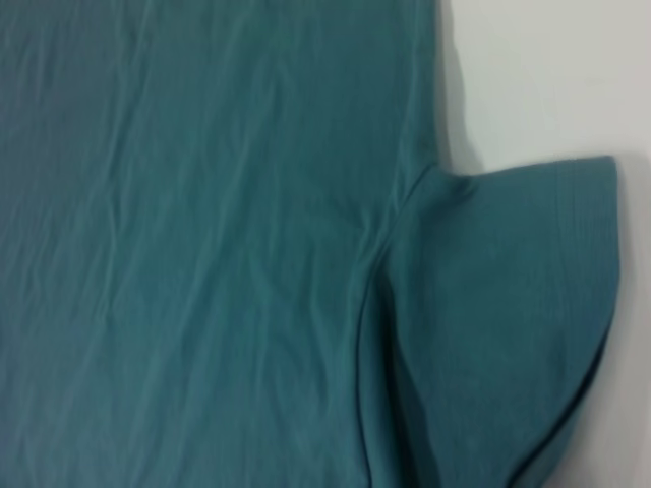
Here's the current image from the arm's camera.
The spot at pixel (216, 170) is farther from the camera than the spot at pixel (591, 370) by fifteen centimetres.
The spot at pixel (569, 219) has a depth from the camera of twenty-three centimetres.
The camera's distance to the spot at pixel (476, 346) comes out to twenty-four centimetres.
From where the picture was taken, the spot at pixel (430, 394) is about twenty-four centimetres away.
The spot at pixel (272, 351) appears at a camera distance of thirty centimetres.
